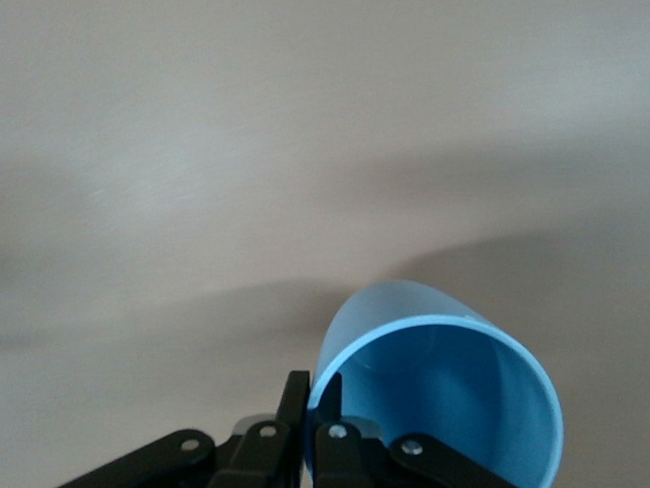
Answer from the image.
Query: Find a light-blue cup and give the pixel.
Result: <455, 395>
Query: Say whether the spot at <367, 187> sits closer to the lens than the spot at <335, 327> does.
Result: no
